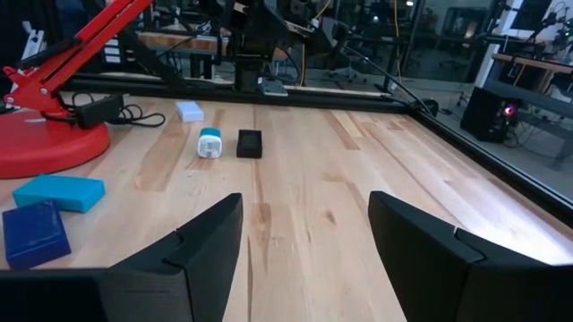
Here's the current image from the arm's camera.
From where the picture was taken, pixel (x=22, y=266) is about 20.5 centimetres away.
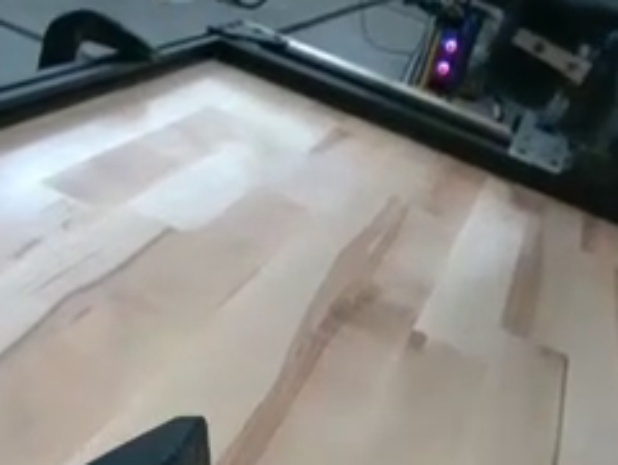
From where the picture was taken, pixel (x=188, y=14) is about 405.3 centimetres away.
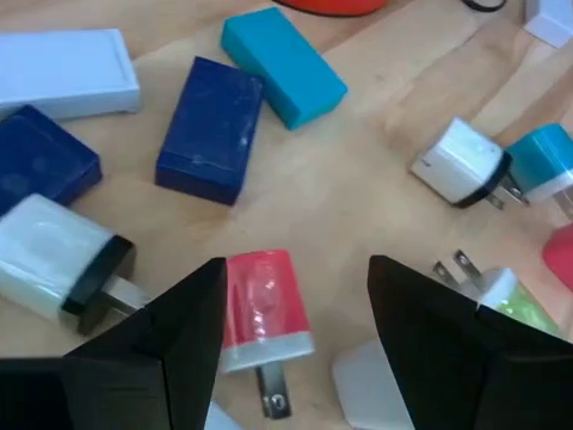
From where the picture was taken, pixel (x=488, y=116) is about 24.7 centimetres away.
